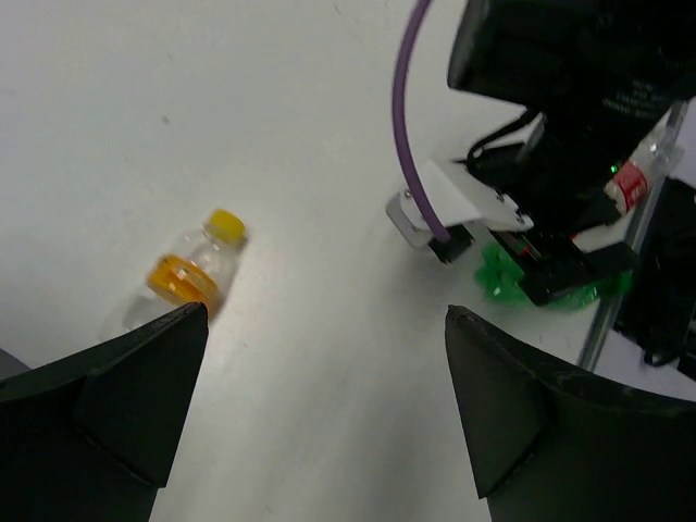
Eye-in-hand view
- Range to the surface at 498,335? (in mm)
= 111
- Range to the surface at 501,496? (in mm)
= 96
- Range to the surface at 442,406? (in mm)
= 399
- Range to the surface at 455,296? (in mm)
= 427
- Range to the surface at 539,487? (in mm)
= 78
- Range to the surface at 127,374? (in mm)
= 95
